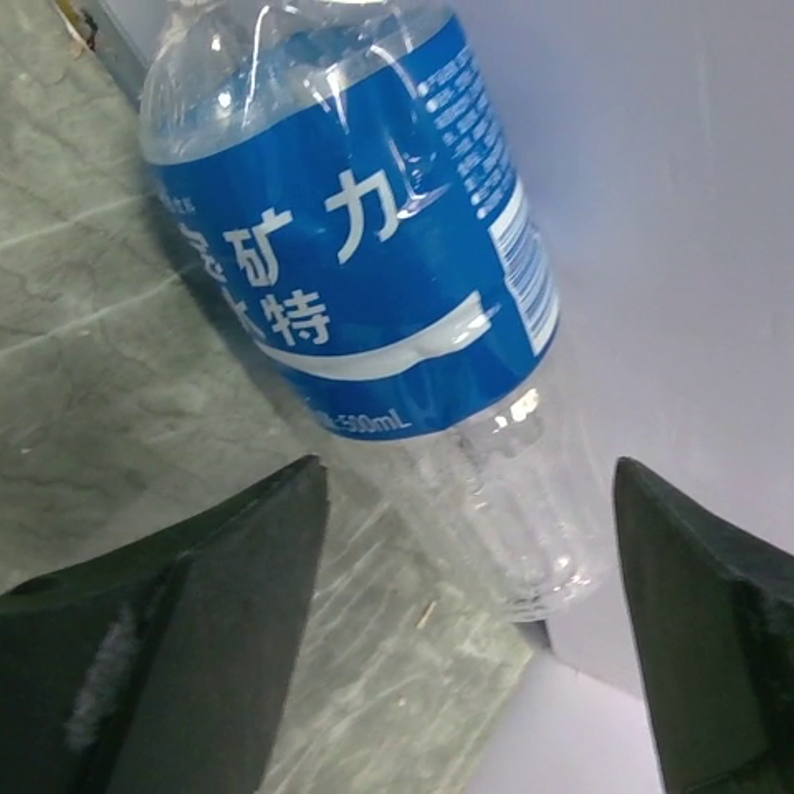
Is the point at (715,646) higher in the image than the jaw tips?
no
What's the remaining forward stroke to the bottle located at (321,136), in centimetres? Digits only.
1.2
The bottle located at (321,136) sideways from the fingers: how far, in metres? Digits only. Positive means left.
0.021
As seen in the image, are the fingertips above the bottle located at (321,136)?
no
